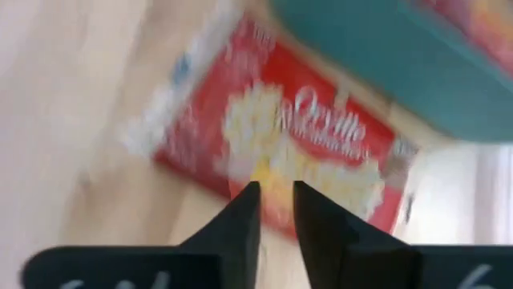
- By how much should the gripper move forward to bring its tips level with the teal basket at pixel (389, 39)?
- 6.2 cm
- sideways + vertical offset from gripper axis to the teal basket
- 6.6 cm to the right, then 6.1 cm up
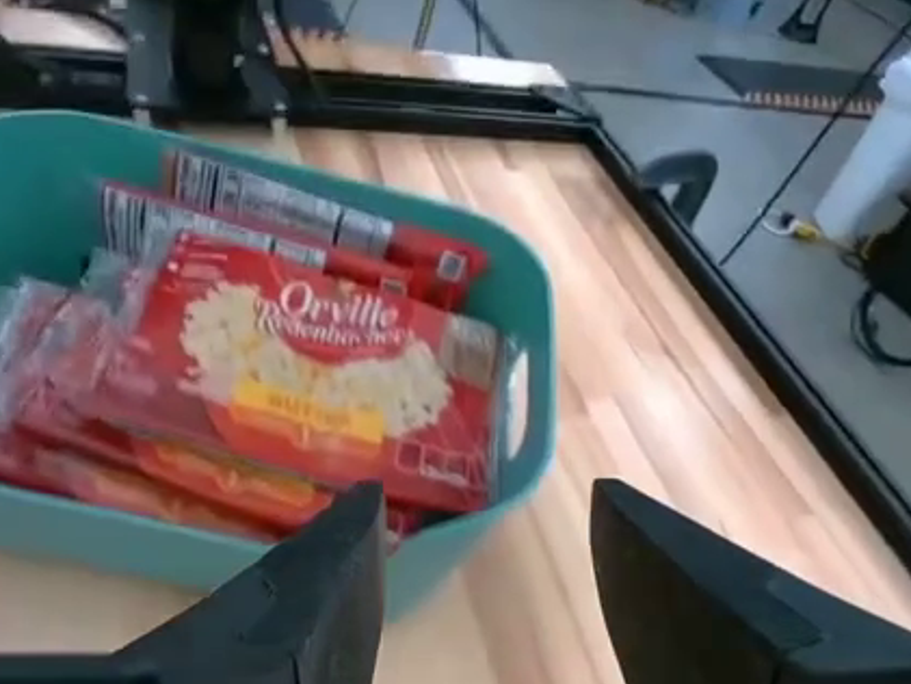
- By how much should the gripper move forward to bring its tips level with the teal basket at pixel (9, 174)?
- 24.5 cm
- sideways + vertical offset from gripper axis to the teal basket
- 20.9 cm to the left, then 3.4 cm up
